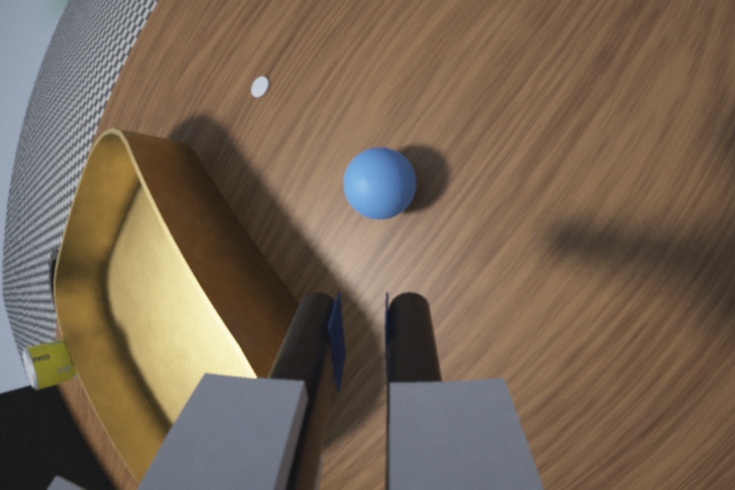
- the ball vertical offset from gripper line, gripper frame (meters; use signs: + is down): -0.027
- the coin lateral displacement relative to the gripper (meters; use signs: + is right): -0.101
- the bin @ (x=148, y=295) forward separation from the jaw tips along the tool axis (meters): 0.195
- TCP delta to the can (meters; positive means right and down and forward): [-0.404, 0.162, 0.112]
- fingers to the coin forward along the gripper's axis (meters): 0.198
